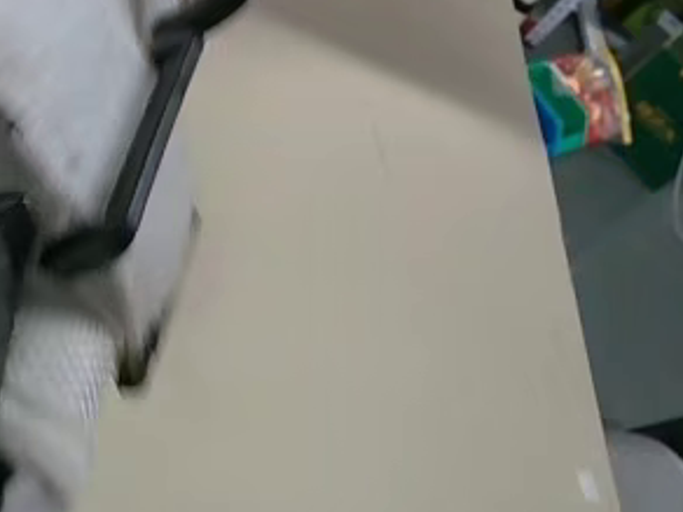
Which object has the greater depth, the spot at (419, 78) or the spot at (356, 279)?
the spot at (419, 78)
Which object has the greater depth, the spot at (108, 47) or the spot at (464, 305)?
the spot at (464, 305)
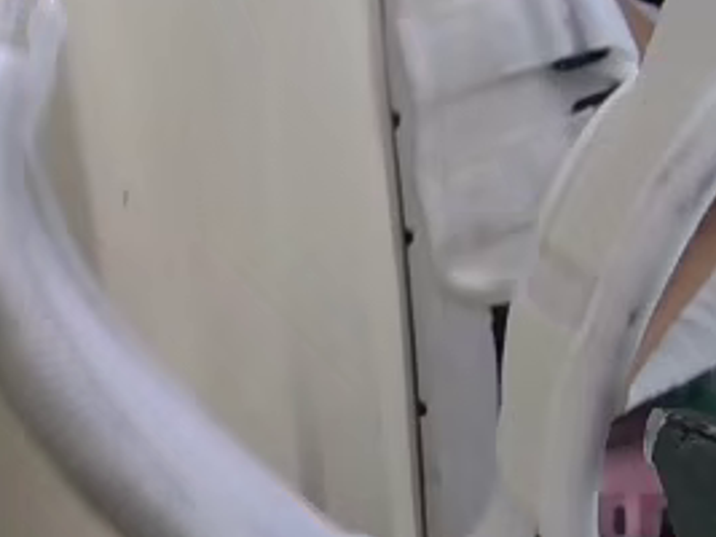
Which object has the greater depth, the spot at (84, 202) or the spot at (148, 111)?
the spot at (148, 111)
Which object has the greater depth, the spot at (151, 116) or the spot at (443, 221)?
the spot at (443, 221)
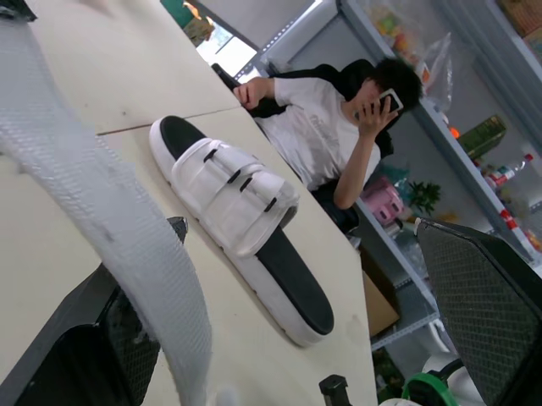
Which object has the greater depth, the spot at (277, 83) or the spot at (136, 134)?
the spot at (277, 83)
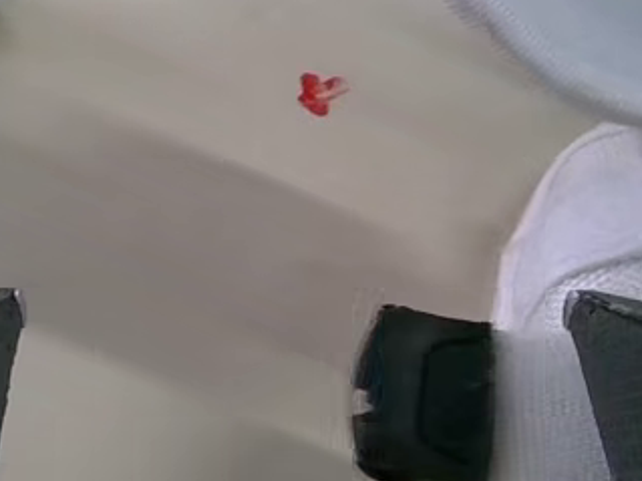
Which object has the greater depth, the spot at (149, 184) or the spot at (172, 367)?
the spot at (149, 184)
